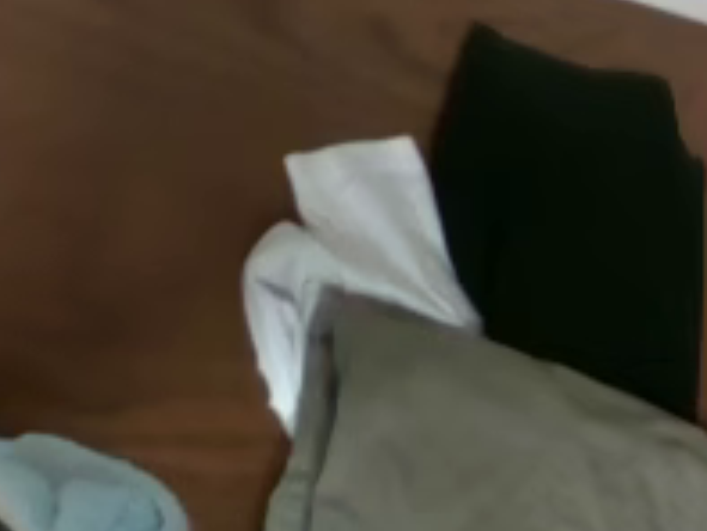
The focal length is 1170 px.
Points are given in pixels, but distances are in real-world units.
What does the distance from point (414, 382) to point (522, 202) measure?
0.522ft

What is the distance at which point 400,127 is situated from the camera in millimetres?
685

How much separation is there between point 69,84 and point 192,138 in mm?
72

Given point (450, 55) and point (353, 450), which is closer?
point (353, 450)

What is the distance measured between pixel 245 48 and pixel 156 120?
73 millimetres

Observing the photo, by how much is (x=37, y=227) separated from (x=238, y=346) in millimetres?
119

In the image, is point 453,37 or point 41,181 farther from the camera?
point 453,37

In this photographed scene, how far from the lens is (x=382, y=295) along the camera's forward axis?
24.22 inches

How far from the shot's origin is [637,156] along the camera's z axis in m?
0.729

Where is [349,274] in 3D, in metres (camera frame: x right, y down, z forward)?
(-0.005, 0.004, 0.616)

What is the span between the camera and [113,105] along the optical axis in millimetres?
614

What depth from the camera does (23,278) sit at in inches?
22.27

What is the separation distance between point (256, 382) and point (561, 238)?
0.196m

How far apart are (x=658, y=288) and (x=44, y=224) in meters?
0.342

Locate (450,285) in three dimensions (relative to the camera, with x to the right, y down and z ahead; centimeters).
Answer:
(4.6, 0.9, 64.0)

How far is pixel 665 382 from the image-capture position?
0.683m

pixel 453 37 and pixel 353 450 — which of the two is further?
pixel 453 37

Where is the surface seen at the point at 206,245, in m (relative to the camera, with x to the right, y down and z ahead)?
(-0.078, -0.010, 0.613)

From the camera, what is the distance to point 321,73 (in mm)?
675

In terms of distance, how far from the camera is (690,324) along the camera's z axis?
705 millimetres

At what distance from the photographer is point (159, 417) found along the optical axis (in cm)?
57.5
